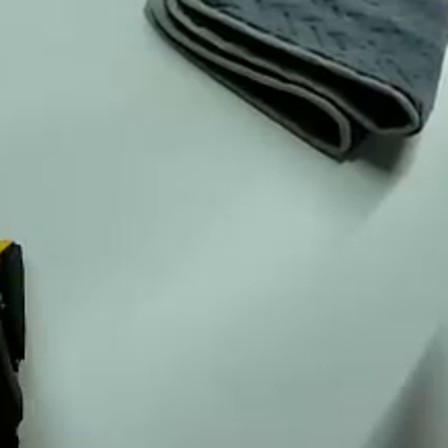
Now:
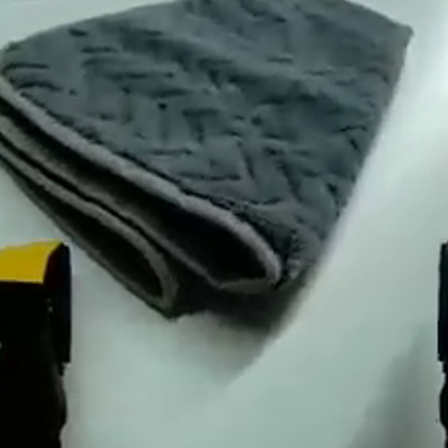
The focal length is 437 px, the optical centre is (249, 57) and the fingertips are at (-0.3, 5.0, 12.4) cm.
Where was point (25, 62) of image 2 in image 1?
out of view
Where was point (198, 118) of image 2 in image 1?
[338, 36]
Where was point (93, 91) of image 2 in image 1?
[264, 14]
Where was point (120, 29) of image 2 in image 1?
out of view
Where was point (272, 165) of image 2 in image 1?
[392, 68]
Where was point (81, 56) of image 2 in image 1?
out of view
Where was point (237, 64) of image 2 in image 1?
[349, 4]
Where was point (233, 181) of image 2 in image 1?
[375, 74]
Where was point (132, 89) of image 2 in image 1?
[290, 14]
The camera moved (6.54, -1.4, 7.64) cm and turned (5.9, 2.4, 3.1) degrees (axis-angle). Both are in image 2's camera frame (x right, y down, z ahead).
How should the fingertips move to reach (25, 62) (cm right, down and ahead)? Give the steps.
Same point in image 1: out of view, so can't triangulate
Depth ≈ 18.1 cm
Right of the camera ≈ -10.2 cm
Down from the camera ≈ 0.3 cm
Offset = (right, down, depth) − fingertips = (-10.2, 0.3, 18.1) − (-0.3, 5.0, 12.4) = (-9.9, -4.7, 5.7) cm
Would closing now pinch that exact spot? no
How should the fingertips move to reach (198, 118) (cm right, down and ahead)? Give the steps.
Same point in image 1: (338, 36)
Lens distortion: small
Corrected for the turn = (338, 36) rotated by (-5.9, -2.4, -3.1) degrees = (319, 77)
Shift in x = 319 − 198 = 121 px
Pixels from centre = 319 − 249 = 70 px
Depth = (focal length × move right − pixels from centre × move ahead) / shift = (437 × 6.54 − 70 × 7.64) / 121 = (2857.98 − 534.8) / 121 = 2323.18 / 121 = 19.2 cm
Right of the camera = (x − centre x) × depth / focal length = (198 − 249) × 19.2 / 437 = -2.2 cm
Down from the camera = (y − centre y) × depth / focal length = (118 − 57) × 19.2 / 437 = 2.7 cm
Offset = (right, down, depth) − fingertips = (-2.2, 2.7, 19.2) − (-0.3, 5.0, 12.4) = (-1.9, -2.3, 6.8) cm
Would closing now pinch that exact spot? no
